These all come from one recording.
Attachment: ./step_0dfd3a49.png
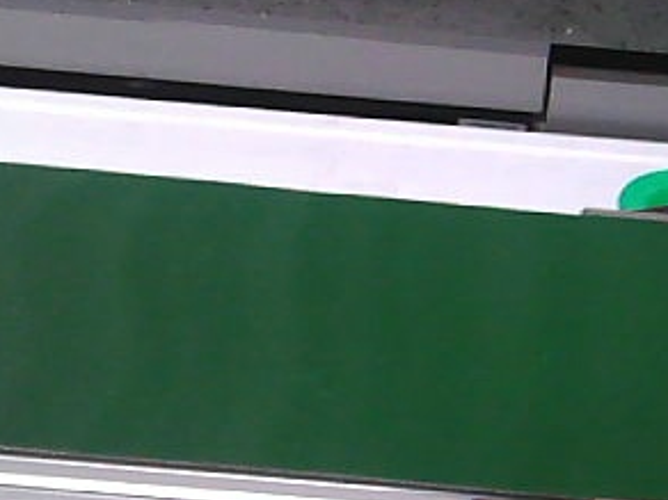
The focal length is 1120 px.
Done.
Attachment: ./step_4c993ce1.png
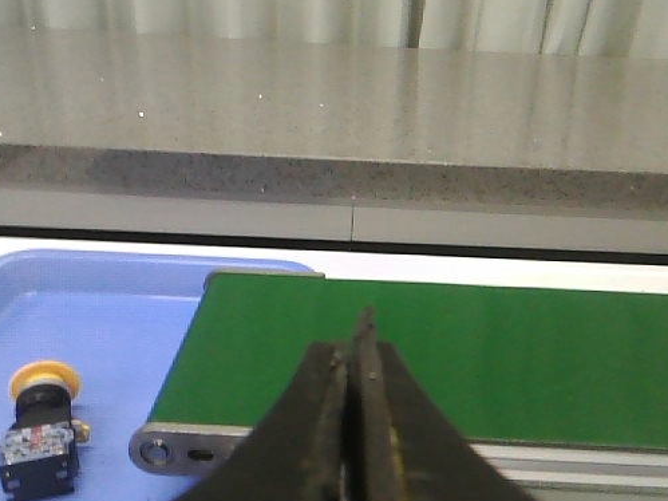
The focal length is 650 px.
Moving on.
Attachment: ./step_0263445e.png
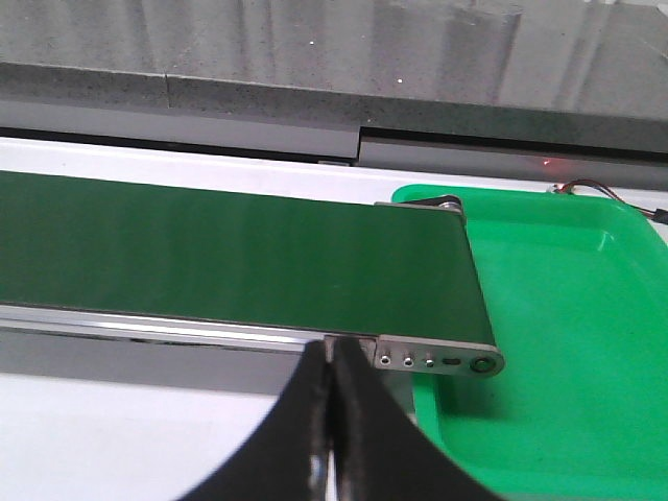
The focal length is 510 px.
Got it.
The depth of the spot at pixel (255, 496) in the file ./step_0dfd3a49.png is 331 millimeters.
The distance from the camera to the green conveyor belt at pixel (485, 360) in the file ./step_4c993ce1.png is 370 millimeters.
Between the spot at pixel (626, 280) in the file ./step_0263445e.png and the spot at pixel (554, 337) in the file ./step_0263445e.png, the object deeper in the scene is the spot at pixel (626, 280) in the file ./step_0263445e.png.
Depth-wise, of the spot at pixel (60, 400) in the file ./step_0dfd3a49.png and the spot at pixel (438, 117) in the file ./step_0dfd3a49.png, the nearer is the spot at pixel (60, 400) in the file ./step_0dfd3a49.png.
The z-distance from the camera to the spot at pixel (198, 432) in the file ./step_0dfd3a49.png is 341 millimeters.
